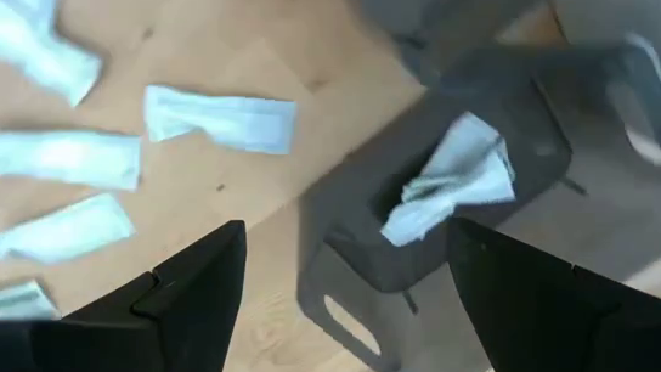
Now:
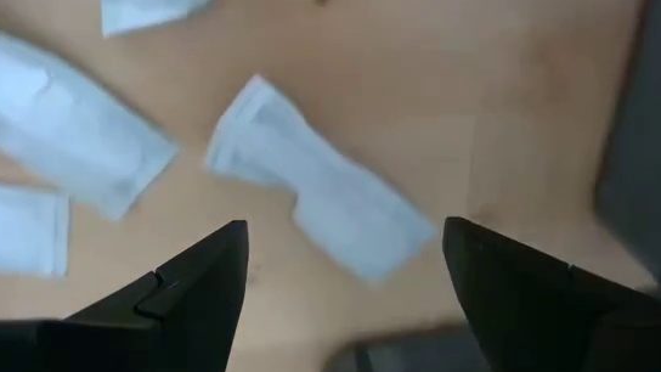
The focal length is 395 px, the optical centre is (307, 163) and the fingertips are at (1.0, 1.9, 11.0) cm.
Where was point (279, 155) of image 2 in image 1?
[181, 114]
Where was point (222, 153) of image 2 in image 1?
[157, 130]
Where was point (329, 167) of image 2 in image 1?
[208, 106]
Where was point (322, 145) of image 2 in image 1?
[197, 97]
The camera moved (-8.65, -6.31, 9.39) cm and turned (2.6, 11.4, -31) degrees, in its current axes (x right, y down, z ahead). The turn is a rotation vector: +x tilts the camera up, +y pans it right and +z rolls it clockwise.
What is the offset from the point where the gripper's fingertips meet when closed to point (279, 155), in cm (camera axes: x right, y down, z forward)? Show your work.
Same point in image 1: (181, 114)
Lens distortion: small
With the camera's turn undone = (181, 114) rotated by (-2.6, -11.4, 31) degrees = (136, 45)
Disparity in x = 136 - 279 = -143 px
Pixels from centre = 136 - 307 = -171 px
Depth = (focal length · move right - pixels from centre · move ahead) / disparity = (395 · (-8.65) - (-171) · 9.39) / (-143) = (-3416.75 - (-1605.69)) / (-143) = -1811.06 / (-143) = 12.7 cm
Right of the camera = (x - centre x) · depth / focal length = (279 - 307) · 12.7 / 395 = -0.9 cm
Down from the camera = (y - centre y) · depth / focal length = (155 - 163) · 12.7 / 395 = -0.3 cm
Offset = (right, down, depth) - fingertips = (-0.9, -0.3, 12.7) - (1.0, 1.9, 11.0) = (-1.9, -2.2, 1.7) cm
Would the fingertips close on that exact spot? no
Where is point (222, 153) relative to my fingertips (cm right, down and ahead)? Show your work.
Same point in image 1: (157, 130)
Lens distortion: small
With the camera's turn undone = (157, 130) rotated by (-2.6, -11.4, 31) degrees = (103, 44)
Disparity in x = 103 - 222 = -119 px
Pixels from centre = 103 - 307 = -204 px
Depth = (focal length · move right - pixels from centre · move ahead) / disparity = (395 · (-8.65) - (-204) · 9.39) / (-119) = (-3416.75 - (-1915.56)) / (-119) = -1501.19 / (-119) = 12.6 cm
Right of the camera = (x - centre x) · depth / focal length = (222 - 307) · 12.6 / 395 = -2.7 cm
Down from the camera = (y - centre y) · depth / focal length = (153 - 163) · 12.6 / 395 = -0.3 cm
Offset = (right, down, depth) - fingertips = (-2.7, -0.3, 12.6) - (1.0, 1.9, 11.0) = (-3.7, -2.2, 1.6) cm
Would the fingertips close on that exact spot? no
